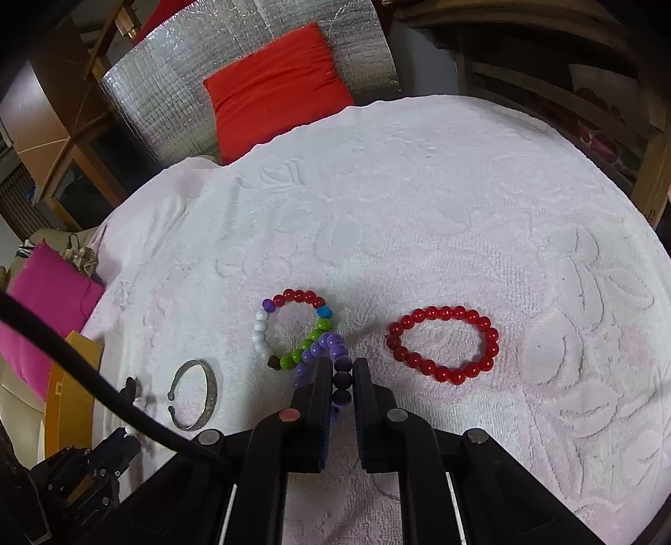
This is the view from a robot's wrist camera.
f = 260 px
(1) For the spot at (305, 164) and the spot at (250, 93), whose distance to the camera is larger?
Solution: Checking the spot at (305, 164) against the spot at (250, 93), the farther from the camera turns out to be the spot at (250, 93).
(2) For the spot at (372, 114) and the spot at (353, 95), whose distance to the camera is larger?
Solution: Checking the spot at (372, 114) against the spot at (353, 95), the farther from the camera turns out to be the spot at (353, 95).
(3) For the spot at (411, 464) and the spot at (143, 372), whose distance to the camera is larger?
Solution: Checking the spot at (411, 464) against the spot at (143, 372), the farther from the camera turns out to be the spot at (143, 372).
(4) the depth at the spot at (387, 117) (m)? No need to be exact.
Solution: The image puts the spot at (387, 117) at a depth of 0.40 m.
